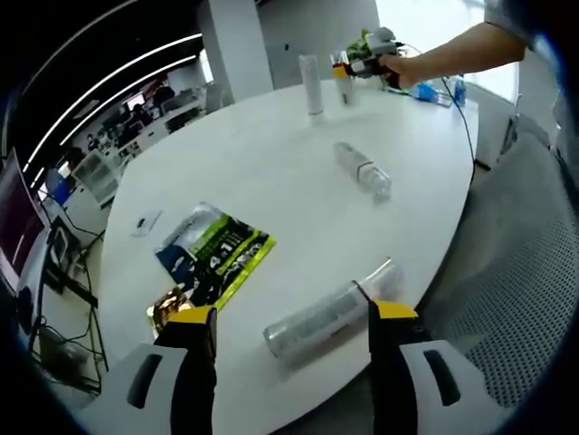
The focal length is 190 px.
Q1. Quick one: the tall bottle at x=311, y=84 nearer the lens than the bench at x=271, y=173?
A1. Nope.

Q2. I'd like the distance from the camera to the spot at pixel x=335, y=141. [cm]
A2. 36.5 centimeters.

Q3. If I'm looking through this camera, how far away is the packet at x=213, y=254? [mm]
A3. 212 millimeters.

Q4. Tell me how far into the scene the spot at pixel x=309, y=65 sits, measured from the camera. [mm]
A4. 336 millimeters.

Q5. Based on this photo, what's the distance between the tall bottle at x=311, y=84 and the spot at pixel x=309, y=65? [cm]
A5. 4.9 centimeters.

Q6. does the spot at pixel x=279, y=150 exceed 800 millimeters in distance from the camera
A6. Nope.

